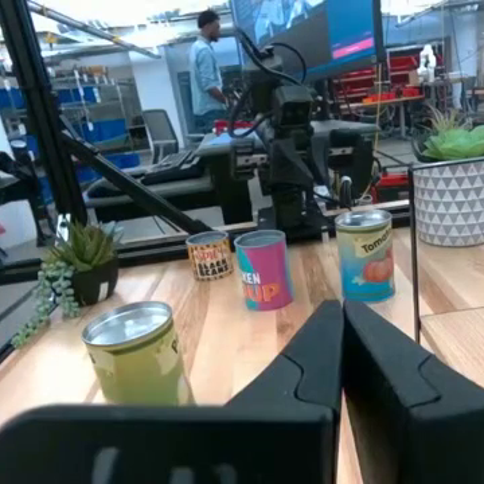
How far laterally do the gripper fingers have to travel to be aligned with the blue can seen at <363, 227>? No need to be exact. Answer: Right 0.06 m.
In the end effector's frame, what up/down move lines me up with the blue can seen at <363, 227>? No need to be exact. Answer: Down 0.10 m.
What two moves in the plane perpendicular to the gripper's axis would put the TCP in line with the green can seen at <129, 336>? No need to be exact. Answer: Left 0.14 m / down 0.12 m.
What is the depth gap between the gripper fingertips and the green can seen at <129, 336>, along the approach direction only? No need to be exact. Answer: 0.18 m.
